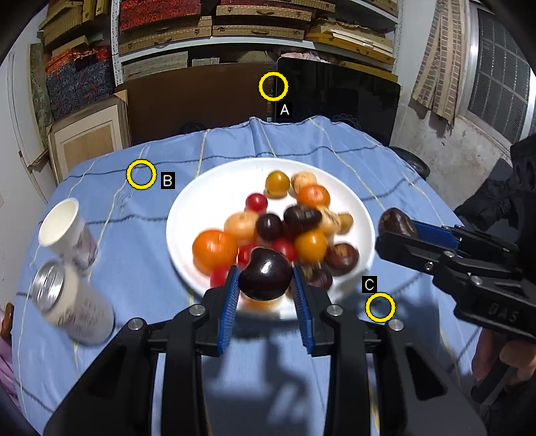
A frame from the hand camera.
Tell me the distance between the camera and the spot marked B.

Estimated at 35.4 centimeters.

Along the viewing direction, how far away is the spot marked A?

Close to 104.3 centimeters.

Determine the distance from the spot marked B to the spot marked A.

Best guess: 103.2 centimeters.

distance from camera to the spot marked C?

Maybe 19.8 centimeters.

